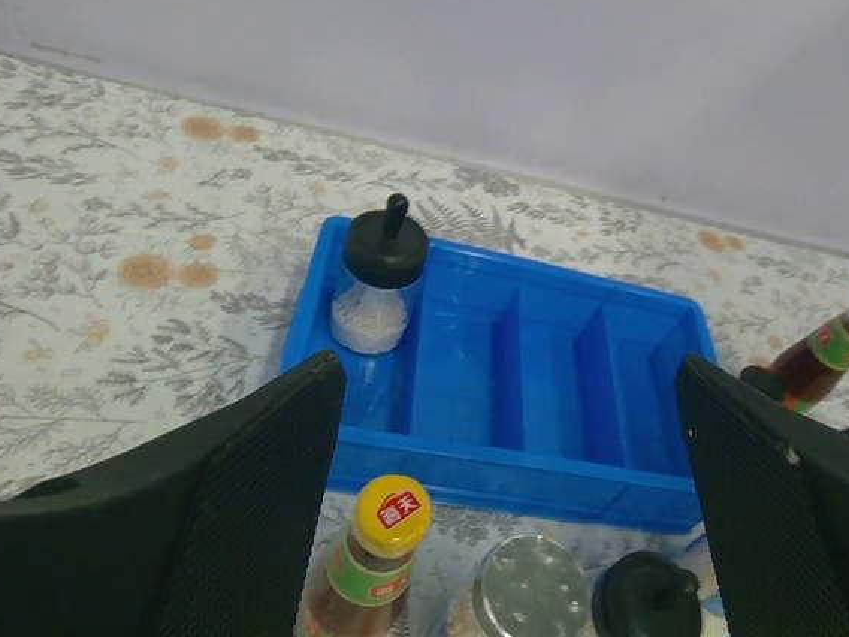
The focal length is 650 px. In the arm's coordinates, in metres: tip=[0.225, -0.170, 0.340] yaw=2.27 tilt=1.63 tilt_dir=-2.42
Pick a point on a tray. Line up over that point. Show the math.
Tray: at (543, 476)
Going straight down, the gripper lands: below the picture
Error right in the picture ≈ 0.112 m
Error up in the picture ≈ 0.122 m
Picture right, in the arm's axes = (cos(yaw), sin(yaw)) = (cos(2.27), sin(2.27)) = (-0.644, 0.765)
Picture up, in the arm's axes = (-sin(yaw), cos(yaw)) = (-0.765, -0.644)
Move = error right × picture right + error up × picture up = 0.112 × (-0.644, 0.765) + 0.122 × (-0.765, -0.644) = (-0.165, 0.007) m
New position = tip + move = (0.225, -0.170) + (-0.165, 0.007) = (0.060, -0.163) m
Length of the move = √((-0.165)² + 0.007²) = 0.165 m
Lined up before moving (within 0.02 m)? 0.165 ≥ 0.02, so no
